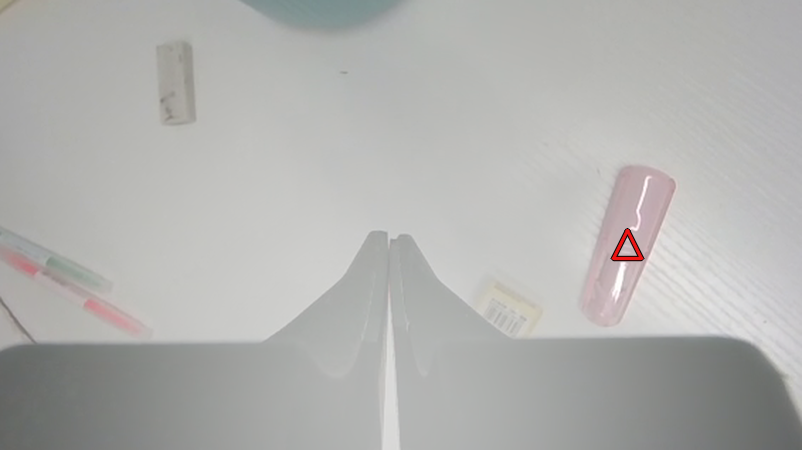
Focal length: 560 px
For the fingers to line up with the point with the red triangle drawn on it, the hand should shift 120 mm to the right.
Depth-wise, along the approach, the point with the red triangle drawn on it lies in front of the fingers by 73 mm.
